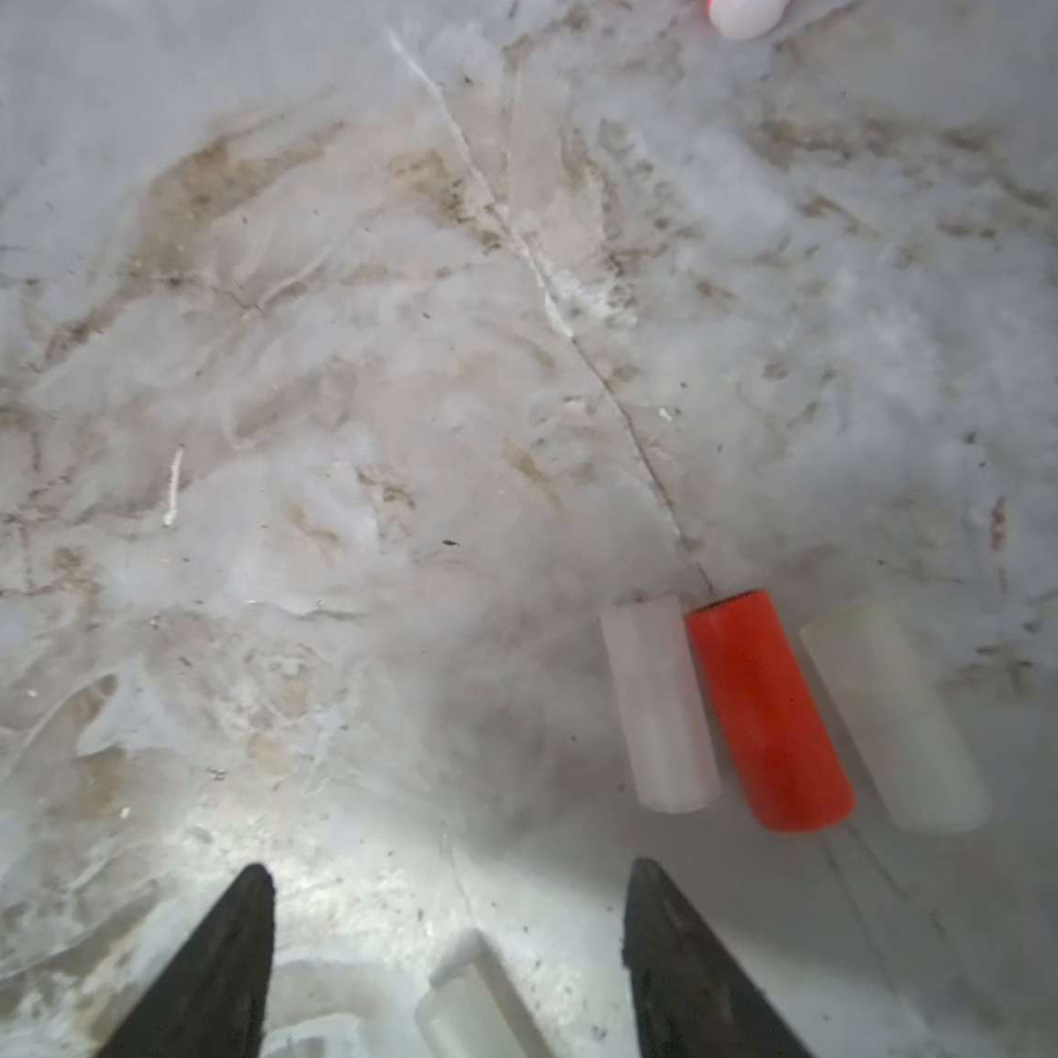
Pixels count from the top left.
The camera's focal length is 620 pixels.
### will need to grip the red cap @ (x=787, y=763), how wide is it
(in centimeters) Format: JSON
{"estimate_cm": 1.6}

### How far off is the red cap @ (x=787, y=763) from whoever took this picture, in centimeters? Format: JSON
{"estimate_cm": 10.8}

